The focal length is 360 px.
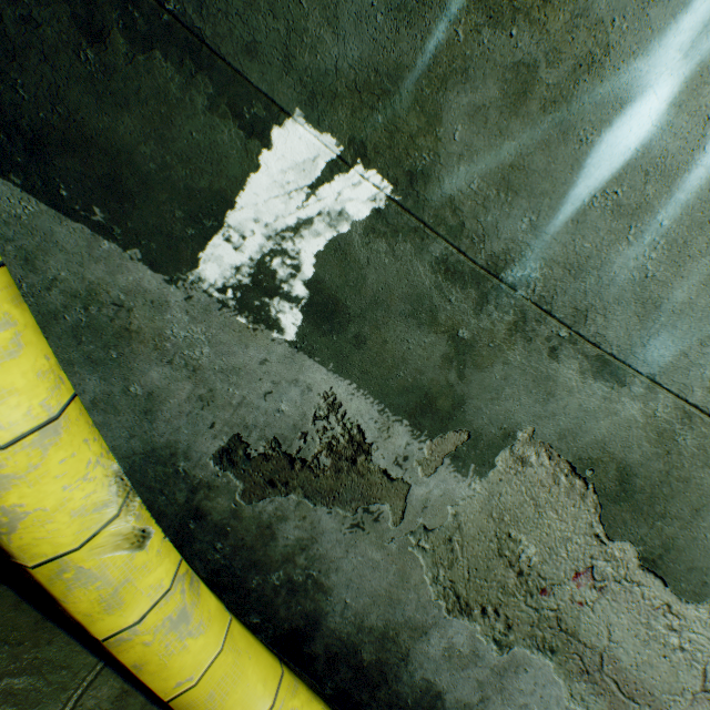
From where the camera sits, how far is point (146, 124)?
1602 millimetres

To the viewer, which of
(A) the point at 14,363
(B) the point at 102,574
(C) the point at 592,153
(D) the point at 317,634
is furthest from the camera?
(D) the point at 317,634

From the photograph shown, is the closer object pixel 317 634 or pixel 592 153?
pixel 592 153

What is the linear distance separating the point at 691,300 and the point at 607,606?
1.51 metres

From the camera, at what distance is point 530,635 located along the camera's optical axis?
1.87 metres

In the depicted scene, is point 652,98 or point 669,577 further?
point 669,577

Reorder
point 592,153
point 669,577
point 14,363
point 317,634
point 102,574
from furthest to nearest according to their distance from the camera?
1. point 317,634
2. point 669,577
3. point 592,153
4. point 102,574
5. point 14,363

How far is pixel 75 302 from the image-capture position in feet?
5.82

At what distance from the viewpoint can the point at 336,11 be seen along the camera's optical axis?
1.44m

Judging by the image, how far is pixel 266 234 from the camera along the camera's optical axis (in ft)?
5.91

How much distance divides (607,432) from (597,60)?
63.1 inches

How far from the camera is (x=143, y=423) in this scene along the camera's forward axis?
77.6 inches

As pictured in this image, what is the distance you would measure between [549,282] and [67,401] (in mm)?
2091

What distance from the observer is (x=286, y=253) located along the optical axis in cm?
184

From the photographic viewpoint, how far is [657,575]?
5.54 ft

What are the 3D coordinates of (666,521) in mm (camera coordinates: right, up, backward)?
(1489, -799, -1699)

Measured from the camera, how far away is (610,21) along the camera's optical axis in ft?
4.20

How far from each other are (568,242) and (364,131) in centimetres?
109

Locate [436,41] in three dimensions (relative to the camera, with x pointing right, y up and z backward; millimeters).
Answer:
(334, 1282, -1452)

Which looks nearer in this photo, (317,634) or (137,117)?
(137,117)

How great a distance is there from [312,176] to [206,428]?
146cm

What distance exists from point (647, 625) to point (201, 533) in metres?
2.35

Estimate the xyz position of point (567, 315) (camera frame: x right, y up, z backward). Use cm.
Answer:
(106, 20, -177)
